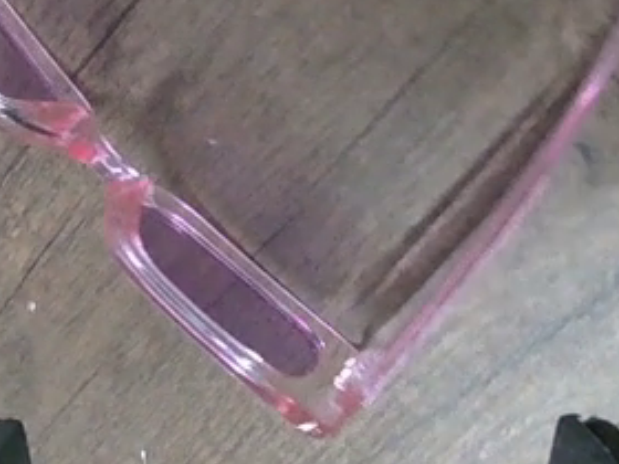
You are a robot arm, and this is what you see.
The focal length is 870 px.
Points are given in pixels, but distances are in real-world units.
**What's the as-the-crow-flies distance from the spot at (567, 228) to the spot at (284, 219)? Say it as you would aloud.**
six centimetres

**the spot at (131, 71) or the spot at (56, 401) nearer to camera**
the spot at (131, 71)

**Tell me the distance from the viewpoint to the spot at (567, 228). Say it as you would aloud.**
eighteen centimetres

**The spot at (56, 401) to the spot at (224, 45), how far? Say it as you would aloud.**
eleven centimetres

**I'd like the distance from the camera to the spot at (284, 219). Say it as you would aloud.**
twenty centimetres

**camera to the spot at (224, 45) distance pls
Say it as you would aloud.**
nineteen centimetres

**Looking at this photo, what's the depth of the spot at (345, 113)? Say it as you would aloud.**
nineteen centimetres

